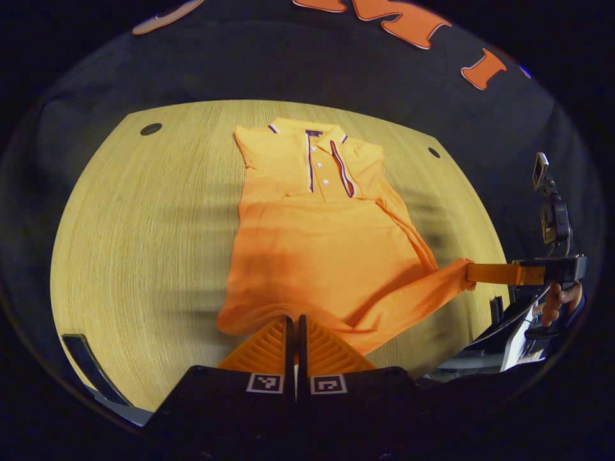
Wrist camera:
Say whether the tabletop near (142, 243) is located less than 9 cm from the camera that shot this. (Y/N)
N
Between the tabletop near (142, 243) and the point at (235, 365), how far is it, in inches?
10.0 in
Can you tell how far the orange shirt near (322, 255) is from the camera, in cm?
28.1 cm
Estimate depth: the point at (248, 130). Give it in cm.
38.4 cm
